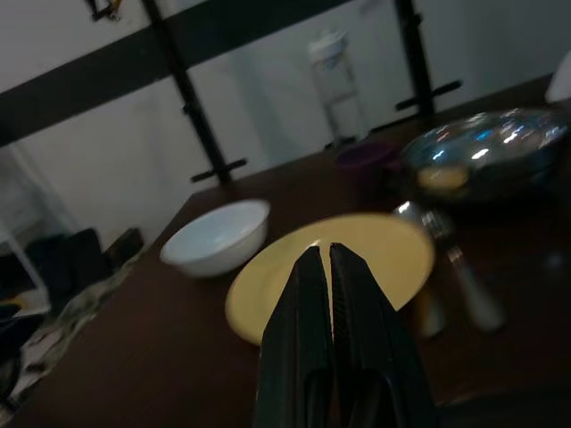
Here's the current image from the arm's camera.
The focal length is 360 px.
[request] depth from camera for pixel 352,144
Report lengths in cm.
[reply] The estimated depth of pixel 352,144 from the camera is 68.3 cm.
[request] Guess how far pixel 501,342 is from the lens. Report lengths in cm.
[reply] In camera coordinates, pixel 501,342 has a depth of 23.0 cm.
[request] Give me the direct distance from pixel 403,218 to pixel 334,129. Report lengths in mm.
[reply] The direct distance between pixel 403,218 and pixel 334,129 works out to 334 mm.
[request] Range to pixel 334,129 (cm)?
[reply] The camera is separated from pixel 334,129 by 68.8 cm.
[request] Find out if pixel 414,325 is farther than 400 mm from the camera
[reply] Nope
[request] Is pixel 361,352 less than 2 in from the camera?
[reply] Nope
